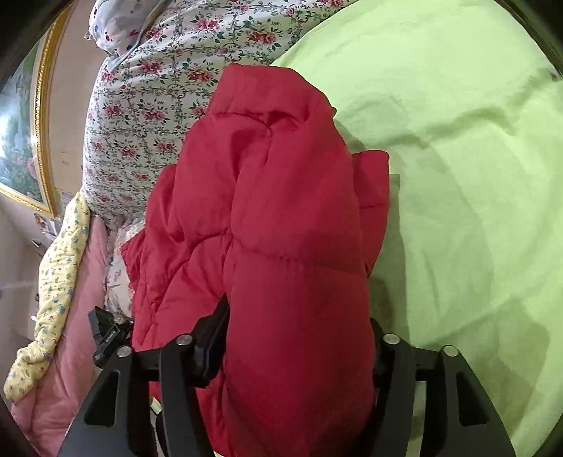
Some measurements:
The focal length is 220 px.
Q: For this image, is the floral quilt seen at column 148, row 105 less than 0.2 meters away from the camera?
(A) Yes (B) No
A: (B) No
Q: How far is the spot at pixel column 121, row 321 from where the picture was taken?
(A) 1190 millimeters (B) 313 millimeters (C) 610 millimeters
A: (C) 610 millimeters
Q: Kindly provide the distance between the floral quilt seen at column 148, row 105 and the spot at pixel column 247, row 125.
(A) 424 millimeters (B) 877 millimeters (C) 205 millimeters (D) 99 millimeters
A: (A) 424 millimeters
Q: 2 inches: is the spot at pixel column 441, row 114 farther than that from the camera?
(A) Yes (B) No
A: (A) Yes
